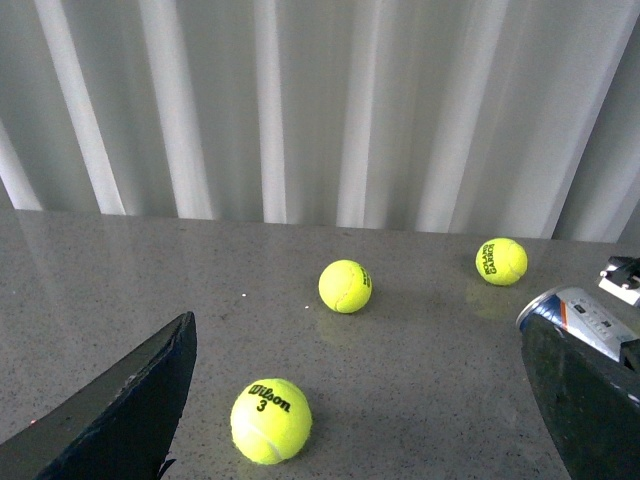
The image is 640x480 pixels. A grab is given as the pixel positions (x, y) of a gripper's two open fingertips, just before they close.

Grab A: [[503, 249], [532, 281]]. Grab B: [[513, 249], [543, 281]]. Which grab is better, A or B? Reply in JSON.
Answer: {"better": "A", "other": "slips"}

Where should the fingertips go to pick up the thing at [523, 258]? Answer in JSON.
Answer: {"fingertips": [[472, 250], [529, 276]]}

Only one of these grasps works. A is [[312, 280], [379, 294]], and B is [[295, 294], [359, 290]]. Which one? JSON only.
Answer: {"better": "A", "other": "finger_hits_object"}

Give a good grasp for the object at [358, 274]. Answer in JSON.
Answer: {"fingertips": [[311, 289], [378, 289]]}

